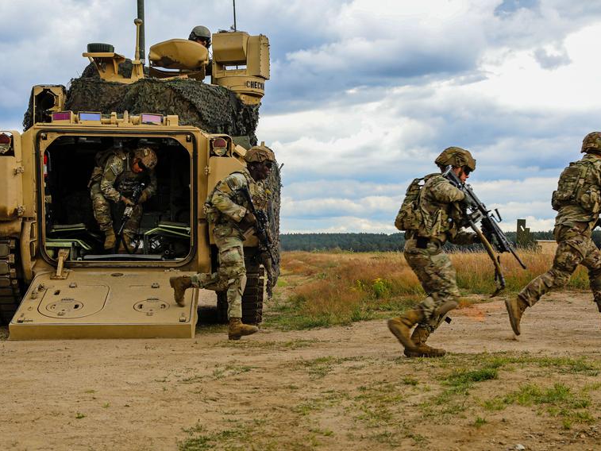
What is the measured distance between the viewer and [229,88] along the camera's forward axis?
14405 millimetres

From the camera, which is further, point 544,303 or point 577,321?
point 544,303

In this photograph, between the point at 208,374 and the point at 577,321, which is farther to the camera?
the point at 577,321

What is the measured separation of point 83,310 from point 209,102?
16.4ft

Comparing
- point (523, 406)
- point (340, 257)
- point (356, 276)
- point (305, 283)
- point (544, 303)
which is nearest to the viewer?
point (523, 406)

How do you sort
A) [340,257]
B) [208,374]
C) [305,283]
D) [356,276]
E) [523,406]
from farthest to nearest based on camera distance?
[340,257] → [305,283] → [356,276] → [208,374] → [523,406]

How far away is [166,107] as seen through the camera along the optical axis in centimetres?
1321

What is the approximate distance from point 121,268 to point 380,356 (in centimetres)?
374

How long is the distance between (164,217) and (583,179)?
5.34 metres

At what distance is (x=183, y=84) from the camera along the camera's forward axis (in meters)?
13.3

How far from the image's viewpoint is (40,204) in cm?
992

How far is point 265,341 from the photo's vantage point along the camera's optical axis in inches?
359

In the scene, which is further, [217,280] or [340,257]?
[340,257]

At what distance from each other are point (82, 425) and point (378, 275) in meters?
10.8

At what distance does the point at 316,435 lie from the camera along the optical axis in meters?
4.87

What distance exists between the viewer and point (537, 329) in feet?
31.7

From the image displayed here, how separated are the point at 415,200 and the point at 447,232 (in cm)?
38

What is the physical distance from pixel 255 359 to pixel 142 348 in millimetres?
1310

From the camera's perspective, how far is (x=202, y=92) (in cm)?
1342

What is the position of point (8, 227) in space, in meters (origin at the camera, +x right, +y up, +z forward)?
(-3.11, -0.02, 9.71)

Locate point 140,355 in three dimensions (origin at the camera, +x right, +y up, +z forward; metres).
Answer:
(-1.41, -1.14, 7.97)

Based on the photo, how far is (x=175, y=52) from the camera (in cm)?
1442

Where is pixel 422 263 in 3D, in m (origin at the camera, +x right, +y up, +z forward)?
(1.00, -0.31, 7.40)
